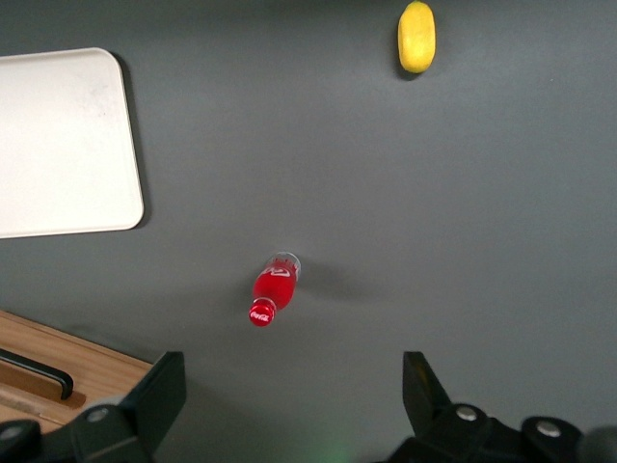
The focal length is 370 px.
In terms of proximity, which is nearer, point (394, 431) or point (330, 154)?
point (330, 154)

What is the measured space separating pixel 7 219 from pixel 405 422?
0.747m

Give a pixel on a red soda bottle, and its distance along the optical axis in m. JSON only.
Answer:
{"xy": [275, 289], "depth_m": 0.455}

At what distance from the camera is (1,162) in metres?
0.584

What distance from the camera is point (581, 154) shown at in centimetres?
54.1

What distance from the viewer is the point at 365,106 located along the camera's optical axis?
0.542 meters

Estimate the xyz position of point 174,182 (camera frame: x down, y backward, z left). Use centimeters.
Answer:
(-7.7, -57.8, 21.6)

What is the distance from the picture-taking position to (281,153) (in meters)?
0.561

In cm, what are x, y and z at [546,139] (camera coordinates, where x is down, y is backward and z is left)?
(-13.6, -53.8, -34.1)

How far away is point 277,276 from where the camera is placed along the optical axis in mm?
484

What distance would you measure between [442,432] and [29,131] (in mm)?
707

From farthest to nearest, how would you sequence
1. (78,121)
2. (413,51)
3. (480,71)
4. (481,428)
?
(78,121) > (480,71) > (413,51) > (481,428)

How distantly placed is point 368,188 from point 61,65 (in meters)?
0.498

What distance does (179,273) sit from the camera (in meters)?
0.606

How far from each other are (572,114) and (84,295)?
814 millimetres

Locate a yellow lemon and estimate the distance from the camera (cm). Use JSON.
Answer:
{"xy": [416, 37], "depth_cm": 46.7}

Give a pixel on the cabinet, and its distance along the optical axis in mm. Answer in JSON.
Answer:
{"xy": [58, 372], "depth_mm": 529}

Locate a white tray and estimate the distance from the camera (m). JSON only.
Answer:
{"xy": [58, 145], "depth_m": 0.575}

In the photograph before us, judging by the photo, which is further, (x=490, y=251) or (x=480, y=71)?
(x=490, y=251)

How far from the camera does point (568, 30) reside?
510 mm

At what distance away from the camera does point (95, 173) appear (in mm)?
581
